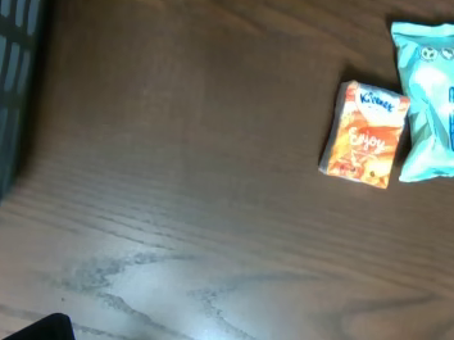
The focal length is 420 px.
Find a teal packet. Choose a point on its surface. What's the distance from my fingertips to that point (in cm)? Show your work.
Where the fingertips would meet: at (266, 339), depth ≈ 9.5 cm
Teal packet: at (441, 50), depth ≈ 31.0 cm
Ahead = object depth - fingertip depth = 31.0 - 9.5 = 21.5 cm
Right of the fingertips ≈ 12.9 cm
Down from the fingertips ≈ -14.0 cm
Straight-line distance = √(ahead² + right² + down²) = √(21.5² + 12.9² + (-14.0)²) = 28.7 cm
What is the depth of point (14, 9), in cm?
21.7
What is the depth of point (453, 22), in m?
0.344
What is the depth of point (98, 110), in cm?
30.9
